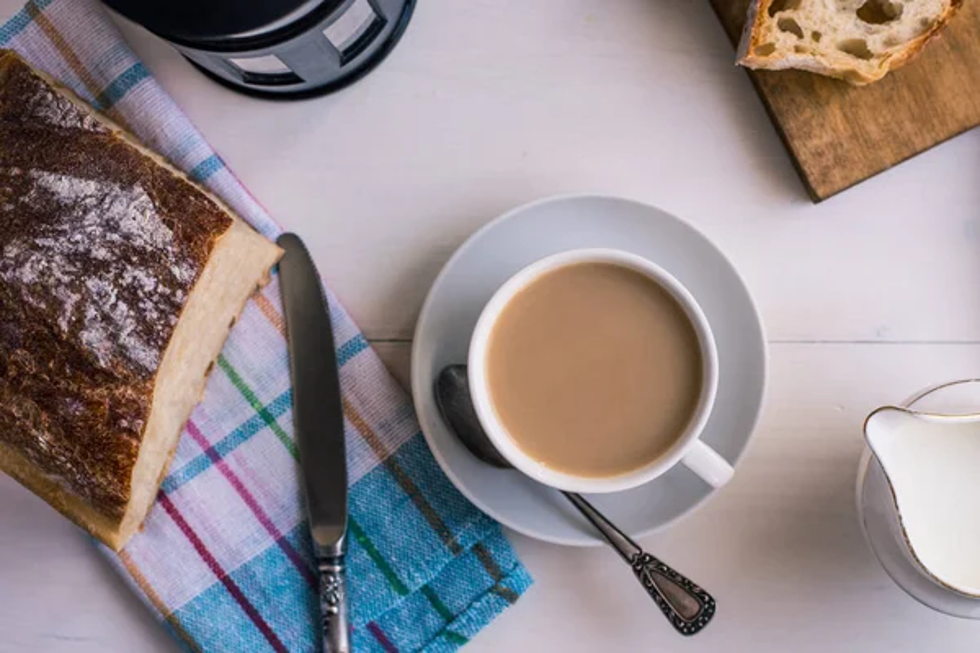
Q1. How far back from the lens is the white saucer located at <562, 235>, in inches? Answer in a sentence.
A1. The distance between the lens and the white saucer located at <562, 235> is 23.5 in.

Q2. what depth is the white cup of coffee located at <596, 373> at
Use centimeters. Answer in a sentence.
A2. Measured from the camera, the white cup of coffee located at <596, 373> is 56.2 cm away.

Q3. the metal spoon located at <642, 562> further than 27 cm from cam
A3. yep

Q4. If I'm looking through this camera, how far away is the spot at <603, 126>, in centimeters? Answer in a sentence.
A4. The spot at <603, 126> has a depth from the camera of 62.1 cm.

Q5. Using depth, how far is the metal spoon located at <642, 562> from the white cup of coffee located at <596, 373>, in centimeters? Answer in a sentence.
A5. Between the metal spoon located at <642, 562> and the white cup of coffee located at <596, 373>, the distance is 8.2 cm.

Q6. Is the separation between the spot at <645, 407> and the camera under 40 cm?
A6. nope

